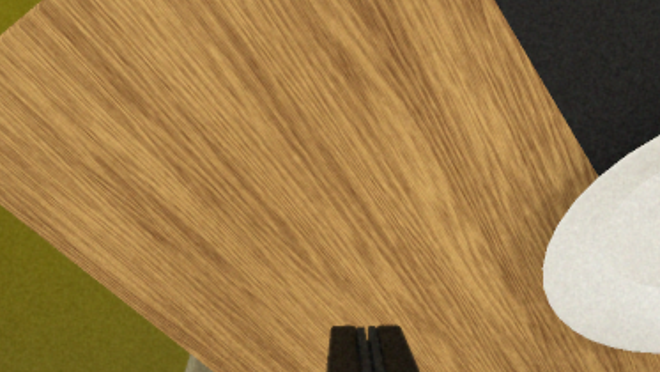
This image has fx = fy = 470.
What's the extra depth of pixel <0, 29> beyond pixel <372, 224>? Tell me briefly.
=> The difference in camera distance, pixel <0, 29> minus pixel <372, 224>, is 91.0 cm.
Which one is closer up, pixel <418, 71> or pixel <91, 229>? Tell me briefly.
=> Checking pixel <418, 71> against pixel <91, 229>, the one with less depth is pixel <418, 71>.
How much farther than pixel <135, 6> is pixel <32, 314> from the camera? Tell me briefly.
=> From the camera, pixel <32, 314> is more distant than pixel <135, 6> by 168.2 cm.
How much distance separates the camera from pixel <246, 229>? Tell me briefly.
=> Pixel <246, 229> lies at roughly 27.1 cm from the camera.
